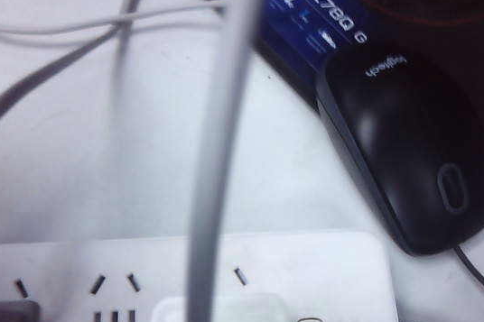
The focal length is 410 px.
5.1 inches wide hole, the black mouse at (402,122) pass or not
(Y/N)
Answer: Y
How far does the black mouse at (402,122) extend at its longest? Roughly is fine. Tell me briefly.
Answer: 4 inches, roughly.
Report the depth value at the black mouse at (402,122). Roughly is fine. Tell me briefly.
Answer: 7 inches or so.
